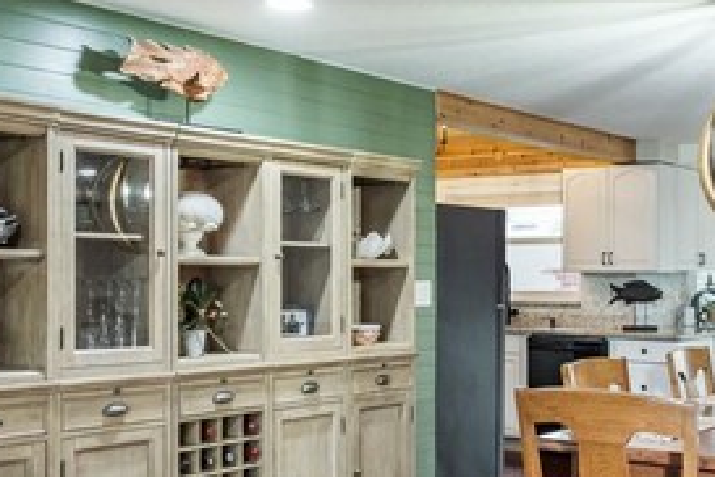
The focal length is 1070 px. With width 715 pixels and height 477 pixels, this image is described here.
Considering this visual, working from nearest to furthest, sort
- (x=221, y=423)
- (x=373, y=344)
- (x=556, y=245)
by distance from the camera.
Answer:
(x=221, y=423)
(x=373, y=344)
(x=556, y=245)

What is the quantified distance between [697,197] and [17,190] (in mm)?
5751

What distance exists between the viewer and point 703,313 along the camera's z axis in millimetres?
8163

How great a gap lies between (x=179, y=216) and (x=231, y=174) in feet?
1.37

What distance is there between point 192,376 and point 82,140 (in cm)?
98

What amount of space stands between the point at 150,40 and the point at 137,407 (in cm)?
150

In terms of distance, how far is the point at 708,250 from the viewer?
8352 millimetres

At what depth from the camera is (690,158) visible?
806 cm

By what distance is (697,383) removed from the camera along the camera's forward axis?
186 inches

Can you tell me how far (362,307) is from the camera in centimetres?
537

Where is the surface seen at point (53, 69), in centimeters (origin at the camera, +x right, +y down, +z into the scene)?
(-113, -63, 420)

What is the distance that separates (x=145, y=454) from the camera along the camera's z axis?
13.1 feet

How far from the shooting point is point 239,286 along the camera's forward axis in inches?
181

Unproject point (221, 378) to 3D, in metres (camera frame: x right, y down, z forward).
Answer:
(-0.53, 0.56, 4.29)

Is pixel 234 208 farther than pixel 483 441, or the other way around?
pixel 483 441

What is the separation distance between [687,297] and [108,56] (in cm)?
534

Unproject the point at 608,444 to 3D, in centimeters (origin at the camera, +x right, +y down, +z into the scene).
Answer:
(67, 55, 279)

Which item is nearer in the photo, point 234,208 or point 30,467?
point 30,467

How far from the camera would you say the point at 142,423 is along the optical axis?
3.99 meters

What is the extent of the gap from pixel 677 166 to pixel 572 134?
111cm

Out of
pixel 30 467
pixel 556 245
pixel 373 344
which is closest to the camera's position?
pixel 30 467

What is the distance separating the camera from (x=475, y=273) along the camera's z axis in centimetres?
633

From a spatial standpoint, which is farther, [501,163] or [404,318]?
[501,163]
